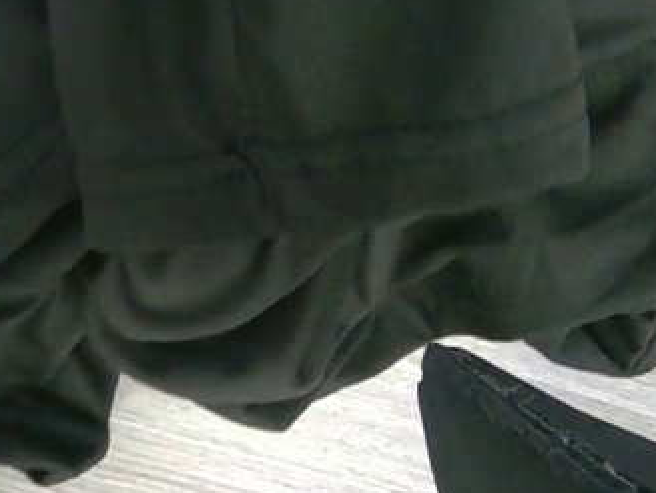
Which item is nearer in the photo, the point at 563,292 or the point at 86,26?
the point at 86,26

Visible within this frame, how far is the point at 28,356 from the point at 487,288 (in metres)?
0.11

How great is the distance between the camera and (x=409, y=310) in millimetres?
242

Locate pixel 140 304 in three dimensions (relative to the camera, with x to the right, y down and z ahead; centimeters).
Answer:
(-4.2, 1.3, 18.6)

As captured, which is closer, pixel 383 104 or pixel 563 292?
pixel 383 104

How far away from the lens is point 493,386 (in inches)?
4.84

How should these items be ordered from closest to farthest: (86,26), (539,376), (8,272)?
(86,26)
(8,272)
(539,376)

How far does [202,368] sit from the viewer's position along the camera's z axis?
20.2 centimetres

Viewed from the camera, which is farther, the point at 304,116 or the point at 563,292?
the point at 563,292

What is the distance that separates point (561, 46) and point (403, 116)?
0.089 feet

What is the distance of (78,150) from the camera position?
14.5 centimetres

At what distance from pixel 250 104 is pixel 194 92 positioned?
0.40 inches

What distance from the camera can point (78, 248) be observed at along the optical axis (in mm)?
161

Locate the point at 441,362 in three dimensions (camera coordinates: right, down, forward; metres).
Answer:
(0.017, 0.019, 0.143)

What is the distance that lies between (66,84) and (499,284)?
0.12m

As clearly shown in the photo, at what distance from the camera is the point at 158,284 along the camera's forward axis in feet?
0.60

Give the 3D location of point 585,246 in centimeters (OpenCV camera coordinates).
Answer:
(5.8, 0.0, 21.2)

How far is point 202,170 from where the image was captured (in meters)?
0.15

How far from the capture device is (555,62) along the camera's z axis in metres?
0.15

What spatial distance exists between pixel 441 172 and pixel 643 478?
0.07m

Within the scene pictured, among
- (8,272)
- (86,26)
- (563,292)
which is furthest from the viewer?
(563,292)

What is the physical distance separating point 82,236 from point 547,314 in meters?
0.12

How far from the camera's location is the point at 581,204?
0.21m
